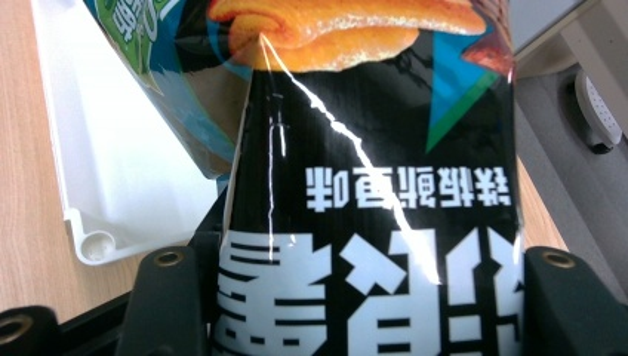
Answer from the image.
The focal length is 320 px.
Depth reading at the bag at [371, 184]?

0.063m.

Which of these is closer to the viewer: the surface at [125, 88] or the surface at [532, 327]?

The surface at [532, 327].

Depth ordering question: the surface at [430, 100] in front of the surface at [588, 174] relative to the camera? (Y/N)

Y.

